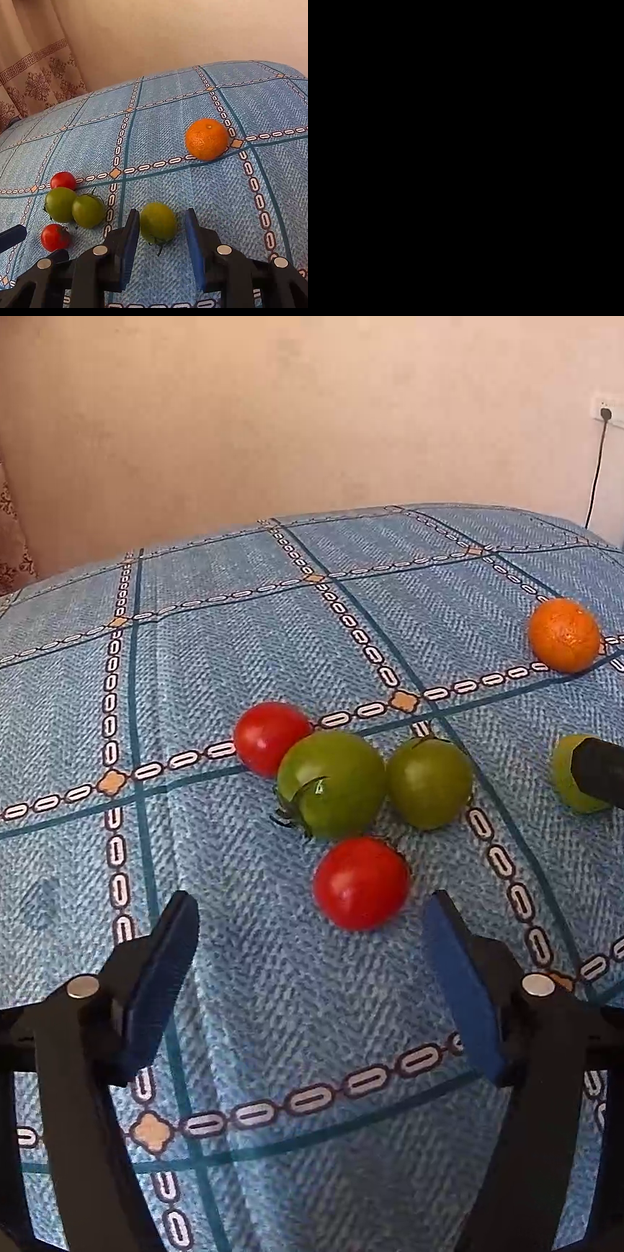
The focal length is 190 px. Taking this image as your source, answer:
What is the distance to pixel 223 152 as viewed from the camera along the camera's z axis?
0.17m

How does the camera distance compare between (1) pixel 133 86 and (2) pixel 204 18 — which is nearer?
(1) pixel 133 86

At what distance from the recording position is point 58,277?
0.199 feet

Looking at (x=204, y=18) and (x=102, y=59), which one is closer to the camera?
(x=204, y=18)

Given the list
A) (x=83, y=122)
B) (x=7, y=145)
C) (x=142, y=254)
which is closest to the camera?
(x=142, y=254)

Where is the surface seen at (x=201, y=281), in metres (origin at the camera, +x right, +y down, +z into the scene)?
(0.019, 0.052, 0.063)

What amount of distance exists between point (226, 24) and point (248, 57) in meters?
0.21

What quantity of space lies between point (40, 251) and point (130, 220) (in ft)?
0.41

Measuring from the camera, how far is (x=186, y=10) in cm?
71.9

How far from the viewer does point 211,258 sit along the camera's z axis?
71mm

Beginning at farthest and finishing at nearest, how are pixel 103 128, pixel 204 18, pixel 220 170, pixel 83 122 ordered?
pixel 204 18
pixel 83 122
pixel 103 128
pixel 220 170

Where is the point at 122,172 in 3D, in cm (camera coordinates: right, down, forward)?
(-3.2, 1.9, 19.2)

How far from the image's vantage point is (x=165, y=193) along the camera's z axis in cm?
16.0

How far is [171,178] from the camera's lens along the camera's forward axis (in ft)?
0.55

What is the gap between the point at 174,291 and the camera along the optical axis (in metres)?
0.10

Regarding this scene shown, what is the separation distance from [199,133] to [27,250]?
8.34 inches

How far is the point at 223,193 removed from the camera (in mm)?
141

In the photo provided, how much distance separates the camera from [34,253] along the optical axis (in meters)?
0.15

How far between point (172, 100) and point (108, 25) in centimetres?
82.9

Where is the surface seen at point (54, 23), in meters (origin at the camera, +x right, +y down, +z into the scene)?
(-0.533, -0.698, 0.725)

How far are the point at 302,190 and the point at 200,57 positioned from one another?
36.96 inches

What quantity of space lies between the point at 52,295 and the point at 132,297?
0.07 metres

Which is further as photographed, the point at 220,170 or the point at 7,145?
the point at 7,145
